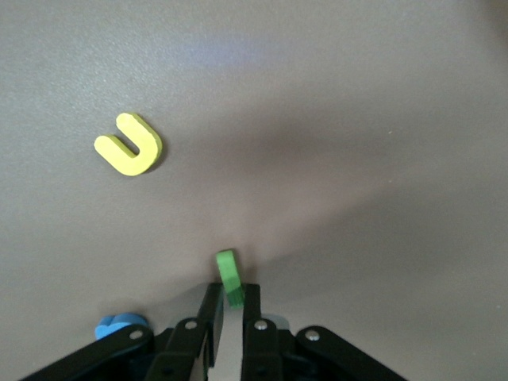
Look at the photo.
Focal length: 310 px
**Question:** From the camera, how far is the thin green letter?
(a) 5.6 cm
(b) 15.4 cm
(c) 9.3 cm
**Answer:** (b) 15.4 cm

**Question:** To point the jaws dead-on at the thin green letter, how much should they move horizontally and vertically in the gripper's frame?
**Answer:** left 0.2 cm / up 1.8 cm

